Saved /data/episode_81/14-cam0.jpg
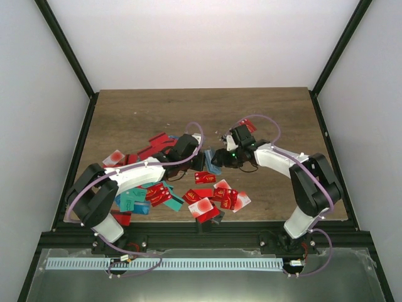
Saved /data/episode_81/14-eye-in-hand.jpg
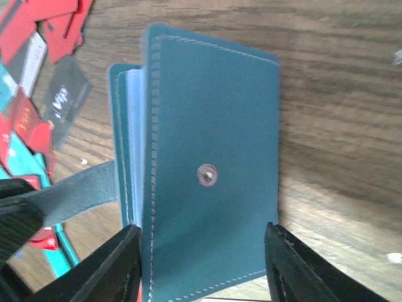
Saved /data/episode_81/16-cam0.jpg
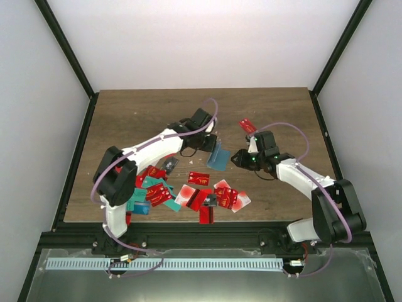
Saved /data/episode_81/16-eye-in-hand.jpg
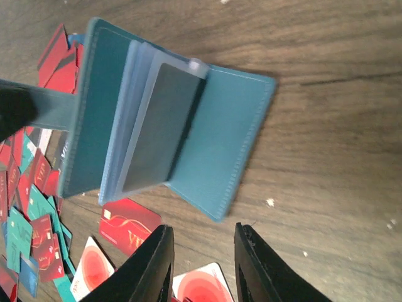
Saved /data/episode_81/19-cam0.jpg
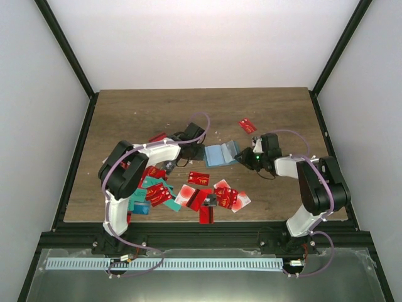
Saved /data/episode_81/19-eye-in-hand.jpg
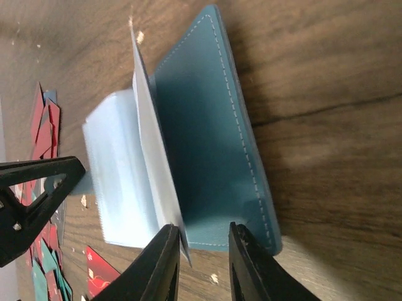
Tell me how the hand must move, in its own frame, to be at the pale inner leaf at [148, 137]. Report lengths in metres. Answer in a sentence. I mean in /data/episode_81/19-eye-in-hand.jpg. Travel 0.028m left, 0.025m up and 0.041m forward.
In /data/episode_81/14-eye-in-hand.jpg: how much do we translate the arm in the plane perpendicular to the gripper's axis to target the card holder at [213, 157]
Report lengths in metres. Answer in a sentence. It needs 0.004m right and 0.029m up.
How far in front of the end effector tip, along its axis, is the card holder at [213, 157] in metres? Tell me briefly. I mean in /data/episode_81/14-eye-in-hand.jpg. 0.013m in the pointing direction.
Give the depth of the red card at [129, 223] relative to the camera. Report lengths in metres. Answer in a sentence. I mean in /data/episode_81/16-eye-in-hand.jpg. It's roughly 0.238m from the lens.
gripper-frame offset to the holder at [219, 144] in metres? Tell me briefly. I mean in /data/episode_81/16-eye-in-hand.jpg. About 0.012m right, 0.000m up and 0.091m forward.
